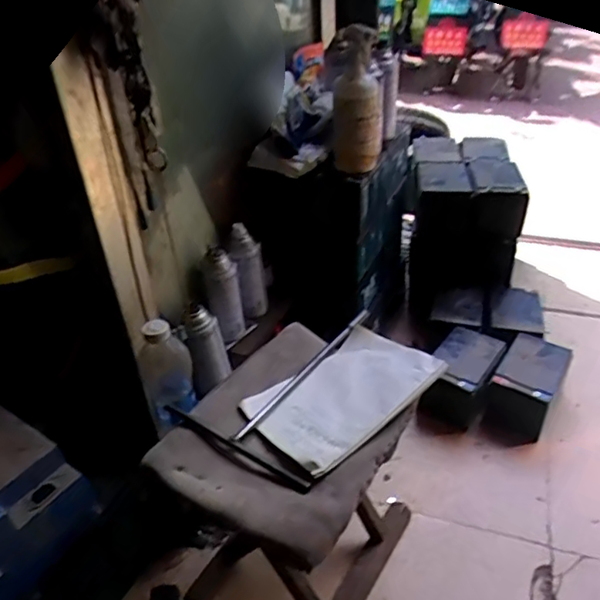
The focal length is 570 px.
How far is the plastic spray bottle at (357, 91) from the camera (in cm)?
89.0
